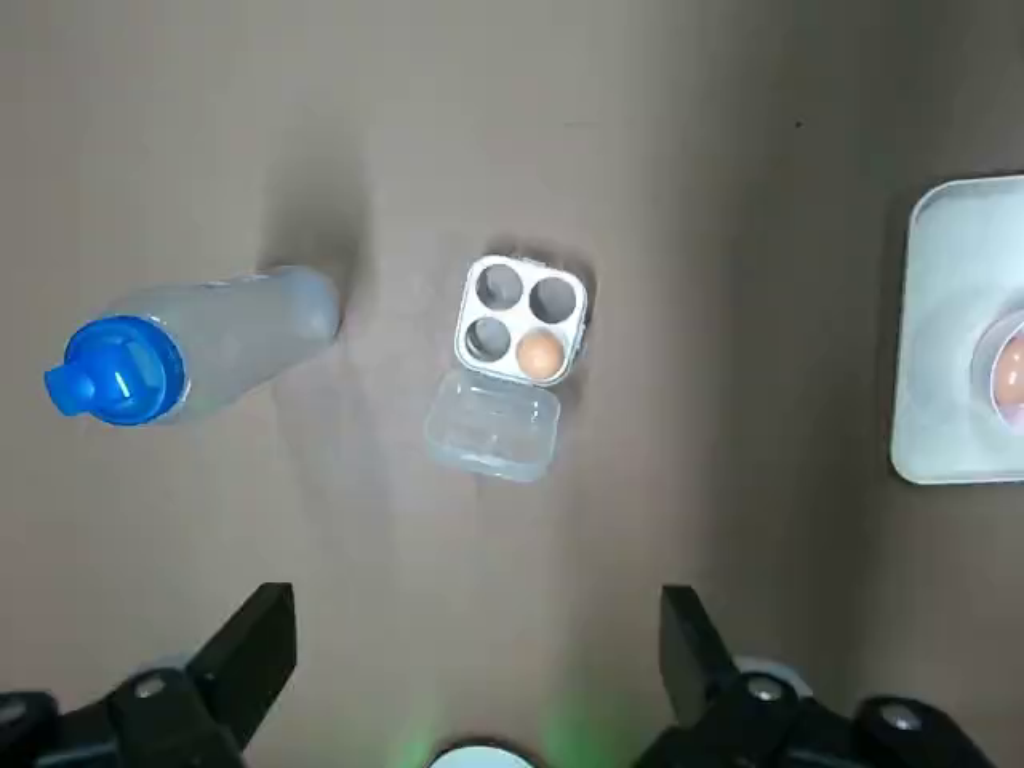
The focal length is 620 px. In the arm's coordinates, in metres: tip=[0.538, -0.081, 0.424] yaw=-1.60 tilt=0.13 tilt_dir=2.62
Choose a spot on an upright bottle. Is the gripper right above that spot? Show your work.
Upright bottle: at (192, 336)
Spot straight below the gripper: (538, 348)
Gap right in the picture ≈ -0.202 m
Gap up in the picture ≈ 0.032 m
Picture right, in the arm's axes = (cos(yaw), sin(yaw)) = (cos(-1.60), sin(-1.60)) = (-0.029, -1.000)
Picture up, in the arm's axes = (-sin(yaw), cos(yaw)) = (1.000, -0.029)
Move = gap right × picture right + gap up × picture up = -0.202 × (-0.029, -1.000) + 0.032 × (1.000, -0.029) = (0.038, 0.201) m
Goal = tip + move = (0.538, -0.081) + (0.038, 0.201) = (0.576, 0.120) m
Distance to move = √(0.038² + 0.201²) = 0.205 m
Lined up (within 0.02 m)? 0.205 ≥ 0.02, so no
